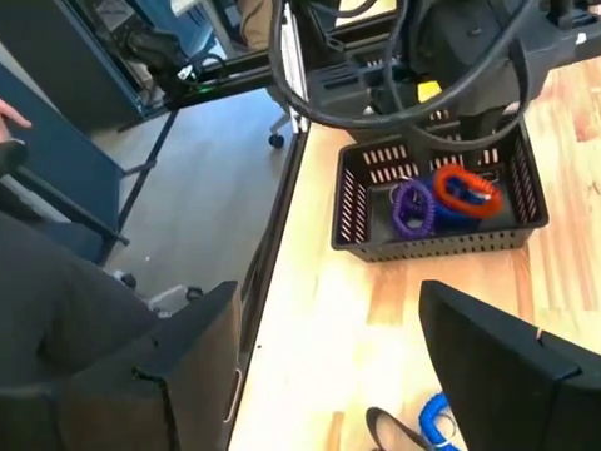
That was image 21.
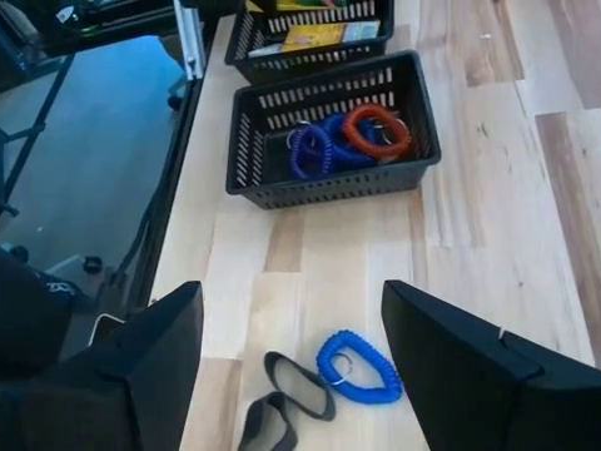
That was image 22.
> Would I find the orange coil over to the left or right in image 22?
Right.
